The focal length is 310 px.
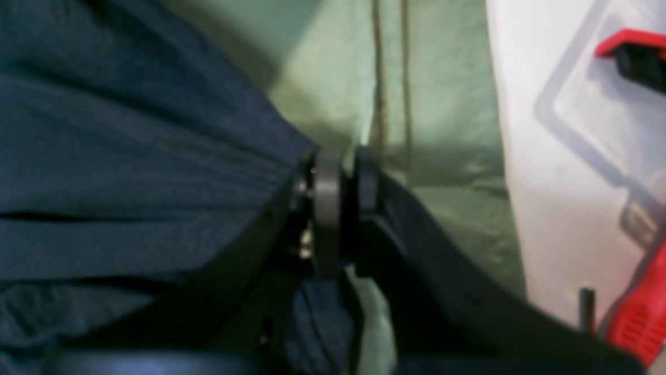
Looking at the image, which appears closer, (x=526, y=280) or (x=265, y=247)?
(x=265, y=247)

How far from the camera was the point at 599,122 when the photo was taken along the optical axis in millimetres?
135

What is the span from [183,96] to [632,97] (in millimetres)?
204

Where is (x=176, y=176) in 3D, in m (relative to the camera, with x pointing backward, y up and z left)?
(-0.145, 0.005, 0.072)

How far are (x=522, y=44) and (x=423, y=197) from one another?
0.274 feet

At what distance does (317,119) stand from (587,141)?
12.2cm

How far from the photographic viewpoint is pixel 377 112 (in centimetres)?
14.4

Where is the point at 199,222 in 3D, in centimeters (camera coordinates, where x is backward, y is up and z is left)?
(-14.4, -1.6, 6.1)

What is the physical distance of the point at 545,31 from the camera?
0.456ft

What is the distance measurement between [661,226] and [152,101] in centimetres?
23.5

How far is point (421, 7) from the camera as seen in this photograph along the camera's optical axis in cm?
14.5

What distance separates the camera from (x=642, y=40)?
0.123m

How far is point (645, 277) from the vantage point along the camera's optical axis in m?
0.125

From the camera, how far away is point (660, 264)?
0.123 m

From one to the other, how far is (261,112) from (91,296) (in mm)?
119

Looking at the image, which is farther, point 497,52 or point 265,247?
point 497,52

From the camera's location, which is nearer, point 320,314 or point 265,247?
point 265,247

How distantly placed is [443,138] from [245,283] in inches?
4.41

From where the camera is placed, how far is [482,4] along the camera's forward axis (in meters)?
0.142

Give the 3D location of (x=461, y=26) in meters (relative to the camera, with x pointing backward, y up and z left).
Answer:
(-0.142, 0.074, -0.059)

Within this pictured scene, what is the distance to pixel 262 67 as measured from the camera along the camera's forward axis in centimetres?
15.2
